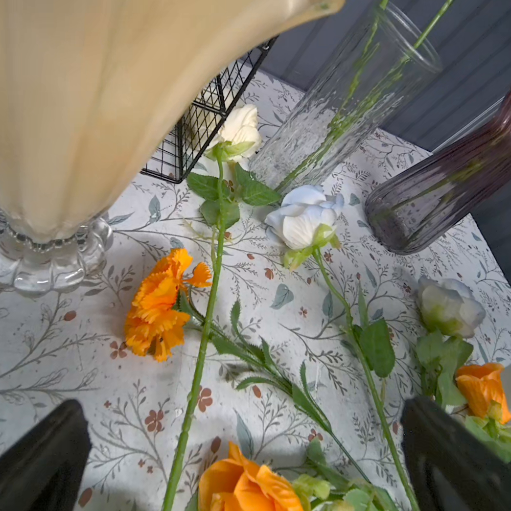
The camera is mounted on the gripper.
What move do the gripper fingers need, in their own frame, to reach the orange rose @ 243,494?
0.1 cm right, 11.3 cm down and 3.6 cm forward.

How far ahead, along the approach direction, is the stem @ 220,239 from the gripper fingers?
19.7 cm.

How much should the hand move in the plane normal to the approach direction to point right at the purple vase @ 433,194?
24.2 cm right and 6.4 cm down.

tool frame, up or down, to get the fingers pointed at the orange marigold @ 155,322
Down.

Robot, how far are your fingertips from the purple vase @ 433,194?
41.1 cm.

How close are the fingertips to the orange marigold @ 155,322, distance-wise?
12.8 cm.

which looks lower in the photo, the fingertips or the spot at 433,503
The spot at 433,503.

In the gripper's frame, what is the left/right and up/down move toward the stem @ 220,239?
1.9 cm left and 5.4 cm down.

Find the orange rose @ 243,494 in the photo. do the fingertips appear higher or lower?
Higher.

